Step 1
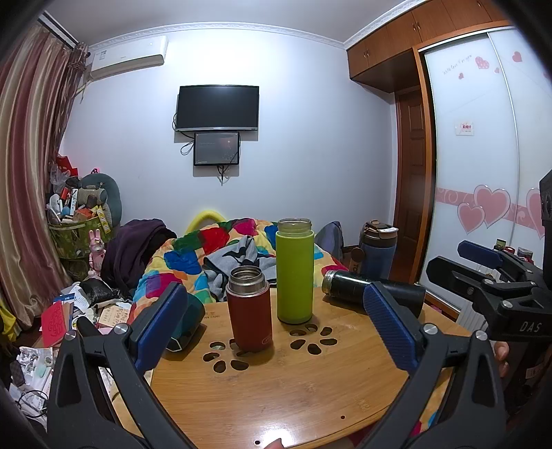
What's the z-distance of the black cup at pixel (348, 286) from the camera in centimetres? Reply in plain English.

The z-distance from the camera to the black cup at pixel (348, 286) is 38.2 cm.

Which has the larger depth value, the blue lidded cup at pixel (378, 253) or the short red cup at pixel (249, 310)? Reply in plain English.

Between the blue lidded cup at pixel (378, 253) and the short red cup at pixel (249, 310), the greater distance from the camera belongs to the blue lidded cup.

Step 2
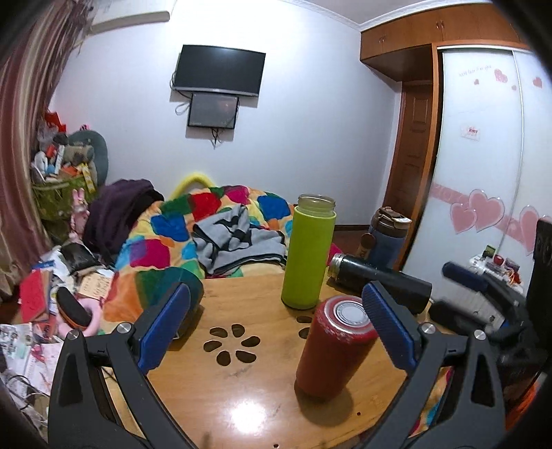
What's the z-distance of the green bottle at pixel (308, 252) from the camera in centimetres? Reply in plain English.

The green bottle at pixel (308, 252) appears at a camera distance of 29.9 cm.

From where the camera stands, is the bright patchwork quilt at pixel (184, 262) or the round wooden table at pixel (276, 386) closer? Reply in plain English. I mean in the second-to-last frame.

Looking at the bright patchwork quilt at pixel (184, 262) and the round wooden table at pixel (276, 386), what sits nearer the lens is the round wooden table.

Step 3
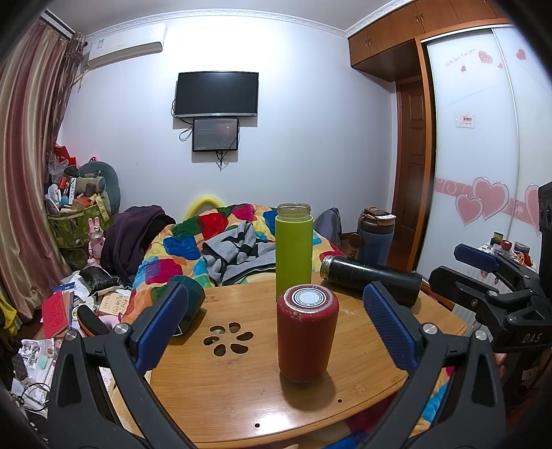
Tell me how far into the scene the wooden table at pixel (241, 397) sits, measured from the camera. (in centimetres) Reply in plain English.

Measured from the camera, the wooden table at pixel (241, 397) is 18.8 cm away.

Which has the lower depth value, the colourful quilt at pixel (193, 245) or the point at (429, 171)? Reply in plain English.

Between the colourful quilt at pixel (193, 245) and the point at (429, 171), the lens is nearest to the colourful quilt at pixel (193, 245).

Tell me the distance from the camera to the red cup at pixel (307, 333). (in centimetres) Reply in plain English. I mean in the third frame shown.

The depth of the red cup at pixel (307, 333) is 17.2 cm.

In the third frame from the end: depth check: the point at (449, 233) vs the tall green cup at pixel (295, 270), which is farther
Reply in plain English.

For the point at (449, 233) versus the tall green cup at pixel (295, 270), the deeper object is the point at (449, 233).

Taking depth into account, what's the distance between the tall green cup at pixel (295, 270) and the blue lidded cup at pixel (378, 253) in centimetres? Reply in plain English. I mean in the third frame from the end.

The real-world distance between the tall green cup at pixel (295, 270) and the blue lidded cup at pixel (378, 253) is approximately 18.3 cm.

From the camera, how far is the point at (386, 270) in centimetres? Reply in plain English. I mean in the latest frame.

From where the picture was taken, the point at (386, 270) is about 36.2 cm away.

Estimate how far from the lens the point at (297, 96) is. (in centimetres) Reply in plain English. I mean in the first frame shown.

The point at (297, 96) has a depth from the camera of 186.7 cm.

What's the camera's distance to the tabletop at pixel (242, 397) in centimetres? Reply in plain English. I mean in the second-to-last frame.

The tabletop at pixel (242, 397) appears at a camera distance of 17.6 cm.

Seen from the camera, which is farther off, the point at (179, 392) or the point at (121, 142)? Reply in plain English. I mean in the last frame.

As for the point at (179, 392) and the point at (121, 142), the farther away is the point at (121, 142).

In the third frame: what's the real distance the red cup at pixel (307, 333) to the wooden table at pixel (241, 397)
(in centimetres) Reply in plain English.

The 3D distance between the red cup at pixel (307, 333) and the wooden table at pixel (241, 397) comes to 12.9 cm.

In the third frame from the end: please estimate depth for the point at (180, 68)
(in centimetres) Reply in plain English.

The scene depth at the point at (180, 68) is 147.7 cm.

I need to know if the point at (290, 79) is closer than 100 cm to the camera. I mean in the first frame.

no

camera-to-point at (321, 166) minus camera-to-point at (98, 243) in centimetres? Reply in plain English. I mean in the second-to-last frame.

The difference in camera distance, the point at (321, 166) minus the point at (98, 243), is 154.7 cm.

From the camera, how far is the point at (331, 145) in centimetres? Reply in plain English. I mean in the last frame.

The estimated depth of the point at (331, 145) from the camera is 209.2 cm.

